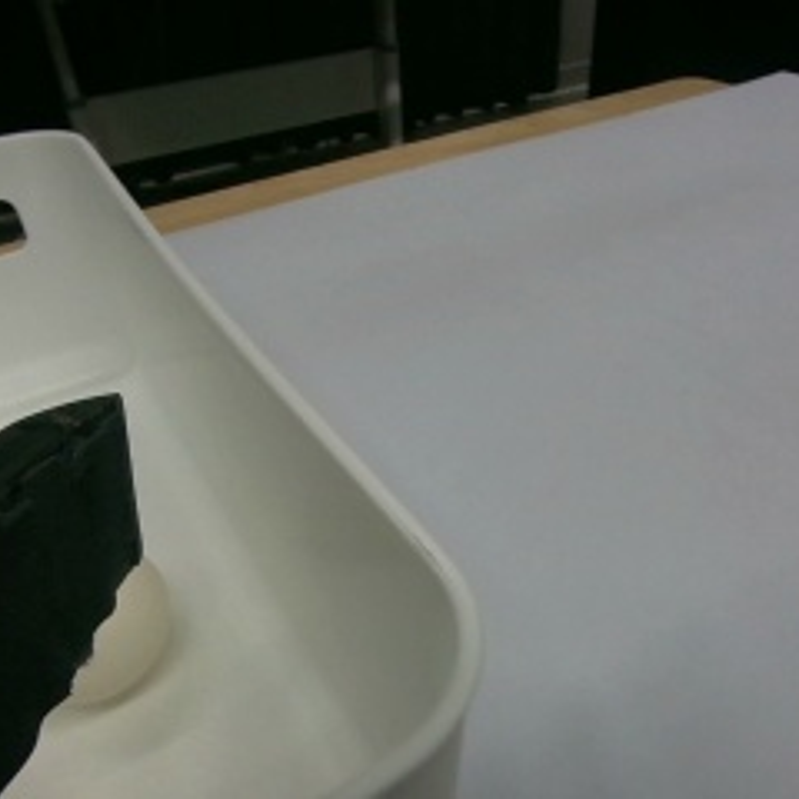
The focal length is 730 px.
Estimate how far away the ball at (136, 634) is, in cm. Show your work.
Real size ≈ 3.6 cm
Opposite edges: (99, 708), (162, 583)
Size in the image = √((162 - 99)² + (708 - 583)²) = 140 px
Depth = focal length · real size / size in the image = 730 · 3.6 / 140 = 18.8 cm
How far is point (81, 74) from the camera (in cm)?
150.0
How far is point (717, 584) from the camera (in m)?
0.213
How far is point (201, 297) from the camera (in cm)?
16.3
